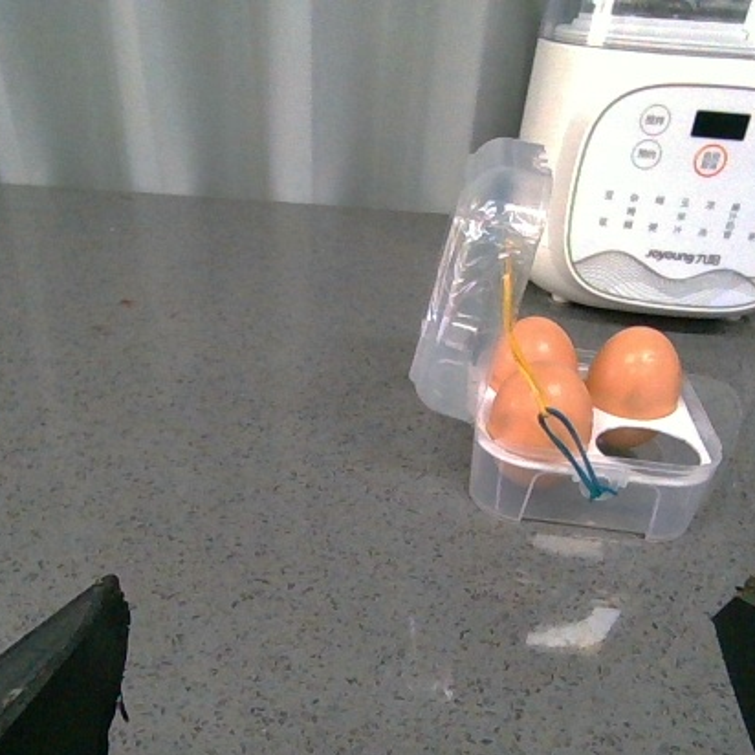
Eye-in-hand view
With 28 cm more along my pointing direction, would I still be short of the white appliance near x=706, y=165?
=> Yes
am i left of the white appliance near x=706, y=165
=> Yes
